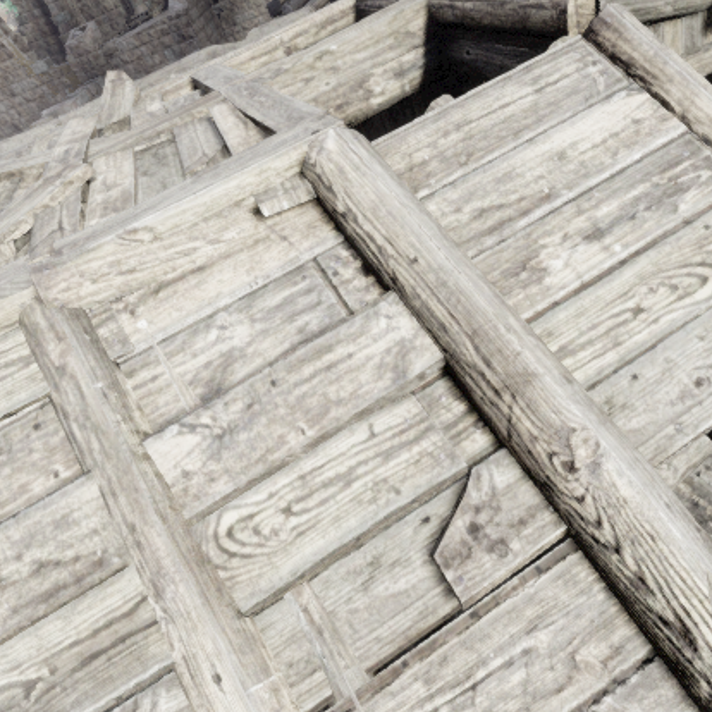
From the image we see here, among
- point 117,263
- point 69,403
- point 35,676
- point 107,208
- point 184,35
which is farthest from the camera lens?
point 184,35

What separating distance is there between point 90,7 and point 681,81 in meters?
42.0

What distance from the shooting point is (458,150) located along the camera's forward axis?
3928 millimetres

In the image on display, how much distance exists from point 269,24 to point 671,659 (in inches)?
407

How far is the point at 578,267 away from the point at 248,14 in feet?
115

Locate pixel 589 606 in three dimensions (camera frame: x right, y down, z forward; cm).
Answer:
(120, 128, 264)

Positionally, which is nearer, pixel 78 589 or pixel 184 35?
pixel 78 589

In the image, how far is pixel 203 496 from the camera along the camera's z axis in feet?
10.4

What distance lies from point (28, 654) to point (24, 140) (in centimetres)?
845

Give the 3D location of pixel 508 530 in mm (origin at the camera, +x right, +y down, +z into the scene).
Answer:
(818, 932, 2816)

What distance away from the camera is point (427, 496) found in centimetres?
300

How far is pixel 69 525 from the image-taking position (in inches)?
127

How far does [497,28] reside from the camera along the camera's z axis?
5.14m

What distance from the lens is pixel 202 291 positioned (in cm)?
376

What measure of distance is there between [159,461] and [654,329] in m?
3.05

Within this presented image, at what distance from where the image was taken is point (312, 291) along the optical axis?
12.0 ft

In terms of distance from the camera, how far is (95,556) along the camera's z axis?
315 centimetres

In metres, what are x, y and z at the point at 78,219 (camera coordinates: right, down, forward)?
(-2.03, -1.01, 4.44)

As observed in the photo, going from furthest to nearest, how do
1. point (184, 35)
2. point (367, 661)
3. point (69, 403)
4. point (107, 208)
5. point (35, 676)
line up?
point (184, 35) → point (107, 208) → point (69, 403) → point (35, 676) → point (367, 661)

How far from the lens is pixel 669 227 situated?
346 cm

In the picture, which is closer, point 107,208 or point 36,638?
point 36,638

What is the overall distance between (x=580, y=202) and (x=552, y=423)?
1732 mm

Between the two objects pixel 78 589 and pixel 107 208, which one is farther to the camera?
pixel 107 208
